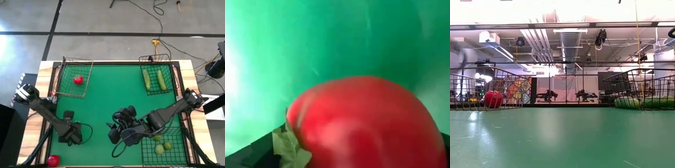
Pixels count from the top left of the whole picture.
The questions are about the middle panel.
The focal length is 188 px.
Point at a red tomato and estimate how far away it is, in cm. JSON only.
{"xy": [369, 141], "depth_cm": 6.2}
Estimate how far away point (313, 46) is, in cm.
11.5
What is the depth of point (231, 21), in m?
0.12
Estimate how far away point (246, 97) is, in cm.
15.6
